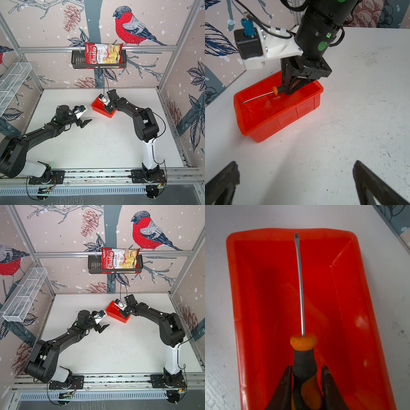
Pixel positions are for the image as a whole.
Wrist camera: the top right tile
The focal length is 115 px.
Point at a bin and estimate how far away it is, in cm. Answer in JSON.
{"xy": [287, 118], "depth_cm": 26.6}
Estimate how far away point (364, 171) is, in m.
0.080
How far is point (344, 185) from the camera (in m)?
0.197
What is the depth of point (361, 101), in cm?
29.1
